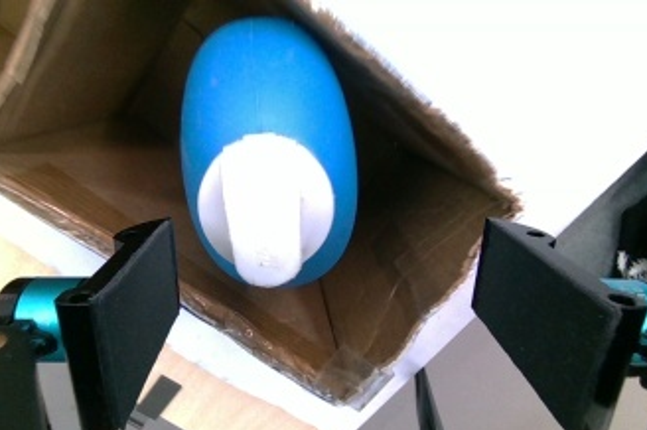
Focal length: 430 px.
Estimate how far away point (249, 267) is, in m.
0.106
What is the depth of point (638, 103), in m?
0.288
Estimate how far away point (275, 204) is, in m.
0.098
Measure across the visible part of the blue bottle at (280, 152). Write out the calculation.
True size ≈ 5.2 cm
Edge pixels: (182, 152), (354, 152)
Size in the image = 354 - 182 = 172 px
